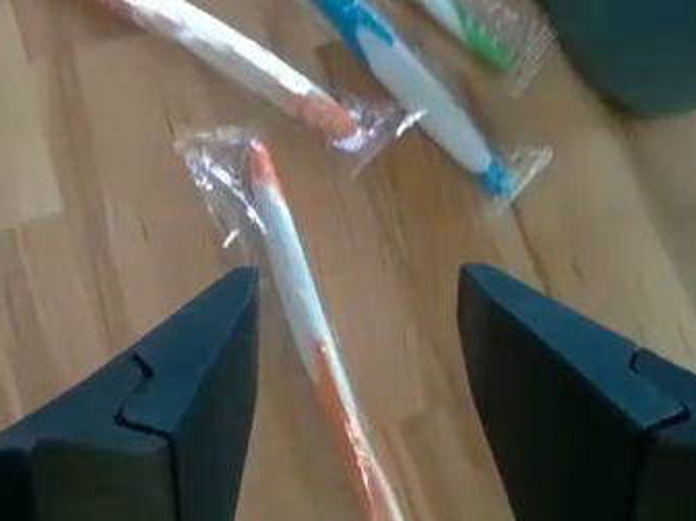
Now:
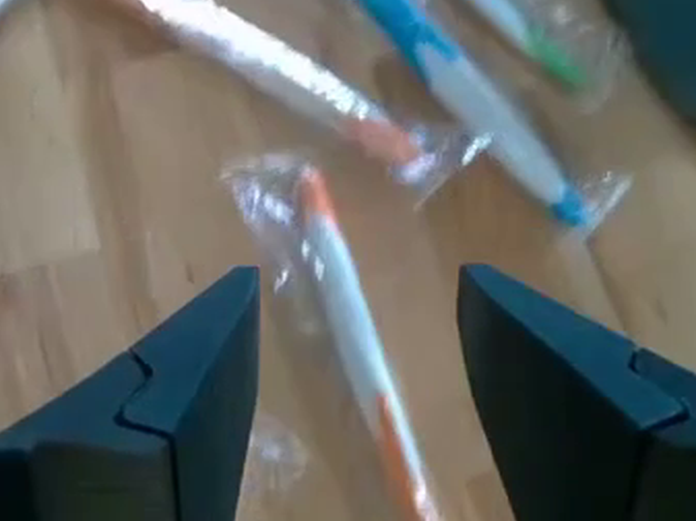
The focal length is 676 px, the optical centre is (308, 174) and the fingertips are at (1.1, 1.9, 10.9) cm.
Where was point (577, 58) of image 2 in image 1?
[504, 44]
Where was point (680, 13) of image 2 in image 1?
[592, 1]
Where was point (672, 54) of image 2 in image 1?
[592, 41]
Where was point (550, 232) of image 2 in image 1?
[477, 199]
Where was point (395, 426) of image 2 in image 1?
[332, 371]
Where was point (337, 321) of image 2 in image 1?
[281, 276]
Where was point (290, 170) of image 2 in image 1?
[239, 142]
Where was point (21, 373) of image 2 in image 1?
out of view
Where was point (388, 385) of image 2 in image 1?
[326, 333]
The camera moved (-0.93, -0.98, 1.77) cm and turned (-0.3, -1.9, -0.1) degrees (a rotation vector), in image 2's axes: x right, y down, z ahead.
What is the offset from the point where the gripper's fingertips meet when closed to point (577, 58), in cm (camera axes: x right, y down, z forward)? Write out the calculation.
In image 1: (504, 44)
Lens distortion: small
Corrected for the turn = (504, 44) rotated by (0.3, 1.9, 0.1) degrees = (529, 39)
Parallax in x = 529 - 577 = -48 px
Pixels from centre = 529 - 308 = 221 px
Depth = (focal length · move right - pixels from centre · move ahead) / parallax = (676 · (-0.93) - 221 · 1.77) / (-48) = (-628.68 - 391.17) / (-48) = -1019.85 / (-48) = 21.2 cm
Right of the camera = (x - centre x) · depth / focal length = (577 - 308) · 21.2 / 676 = 8.4 cm
Down from the camera = (y - centre y) · depth / focal length = (58 - 174) · 21.2 / 676 = -3.6 cm
From the fingertips = (right, down, depth) - fingertips = (8.4, -3.6, 21.2) - (1.1, 1.9, 10.9) = (7.3, -5.5, 10.3) cm
Between the fingers? no
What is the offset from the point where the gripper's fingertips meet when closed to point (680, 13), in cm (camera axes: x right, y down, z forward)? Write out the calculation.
In image 1: (592, 1)
Lens distortion: small
Corrected for the turn = (592, 1) rotated by (0.3, 1.9, 0.1) degrees = (619, -5)
Parallax in x = 619 - 680 = -61 px
Pixels from centre = 619 - 308 = 311 px
Depth = (focal length · move right - pixels from centre · move ahead) / parallax = (676 · (-0.93) - 311 · 1.77) / (-61) = (-628.68 - 550.47) / (-61) = -1179.15 / (-61) = 19.3 cm
Right of the camera = (x - centre x) · depth / focal length = (680 - 308) · 19.3 / 676 = 10.6 cm
Down from the camera = (y - centre y) · depth / focal length = (13 - 174) · 19.3 / 676 = -4.6 cm
From the fingertips = (right, down, depth) - fingertips = (10.6, -4.6, 19.3) - (1.1, 1.9, 10.9) = (9.5, -6.5, 8.4) cm
Between the fingers? no
